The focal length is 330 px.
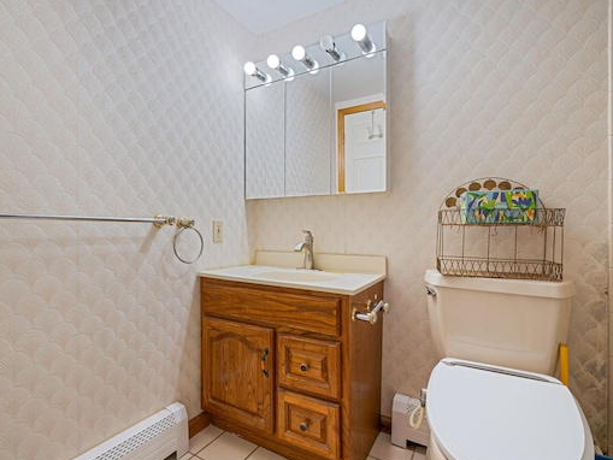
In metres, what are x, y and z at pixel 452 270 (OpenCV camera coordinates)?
(0.63, 0.17, 1.49)

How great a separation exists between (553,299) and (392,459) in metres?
0.94

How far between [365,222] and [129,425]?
1.37 meters

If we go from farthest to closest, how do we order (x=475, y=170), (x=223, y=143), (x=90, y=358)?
(x=223, y=143) → (x=475, y=170) → (x=90, y=358)

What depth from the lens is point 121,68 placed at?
4.12 ft

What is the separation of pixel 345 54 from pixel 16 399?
6.23 feet

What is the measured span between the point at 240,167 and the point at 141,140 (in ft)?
2.08

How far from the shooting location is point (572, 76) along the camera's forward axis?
1.32 metres

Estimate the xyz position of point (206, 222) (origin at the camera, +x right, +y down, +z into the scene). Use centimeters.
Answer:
(-52, -4, 167)

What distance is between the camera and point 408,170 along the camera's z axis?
1602 mm

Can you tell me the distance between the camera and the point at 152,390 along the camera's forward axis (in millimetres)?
1407

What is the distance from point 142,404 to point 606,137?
2.08 metres

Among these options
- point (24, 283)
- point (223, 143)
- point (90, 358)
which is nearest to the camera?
point (24, 283)

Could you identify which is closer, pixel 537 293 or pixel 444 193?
pixel 537 293

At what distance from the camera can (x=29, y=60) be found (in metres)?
0.99

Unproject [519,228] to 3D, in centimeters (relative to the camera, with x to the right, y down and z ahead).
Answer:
(86, -1, 141)

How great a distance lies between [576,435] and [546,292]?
1.52 ft

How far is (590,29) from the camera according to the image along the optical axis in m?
1.29

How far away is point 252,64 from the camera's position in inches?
71.6

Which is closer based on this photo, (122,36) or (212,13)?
(122,36)

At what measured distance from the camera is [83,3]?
3.70ft

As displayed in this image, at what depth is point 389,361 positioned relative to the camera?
1.66 meters

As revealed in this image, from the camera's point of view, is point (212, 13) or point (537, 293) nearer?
point (537, 293)
